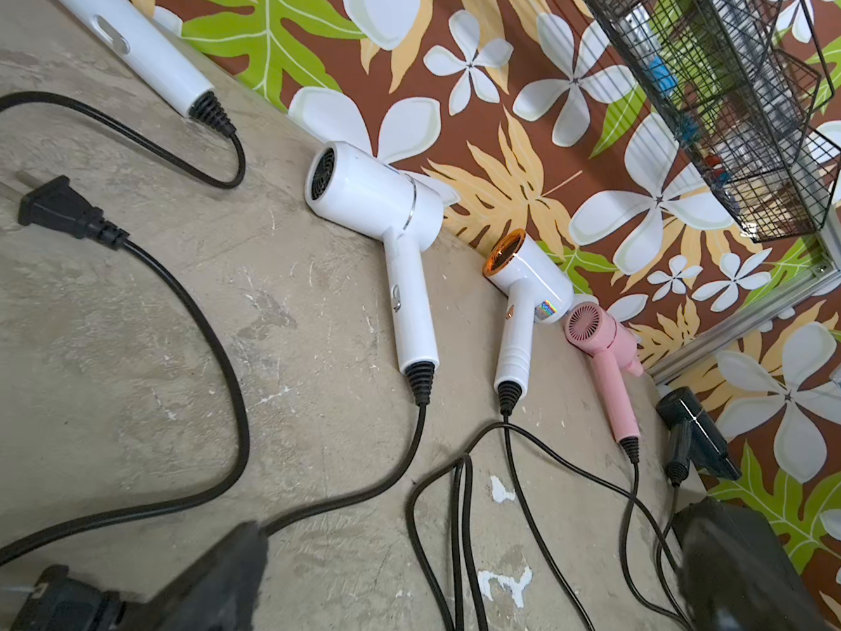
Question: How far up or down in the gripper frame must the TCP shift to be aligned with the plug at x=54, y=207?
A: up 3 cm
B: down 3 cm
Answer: A: up 3 cm

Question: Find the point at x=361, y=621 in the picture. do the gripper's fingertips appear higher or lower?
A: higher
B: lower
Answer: A: higher

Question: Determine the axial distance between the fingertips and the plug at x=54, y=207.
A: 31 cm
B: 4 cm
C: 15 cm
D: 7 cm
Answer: C: 15 cm

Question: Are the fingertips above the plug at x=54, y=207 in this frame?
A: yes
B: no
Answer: B: no

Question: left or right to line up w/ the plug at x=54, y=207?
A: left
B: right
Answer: A: left

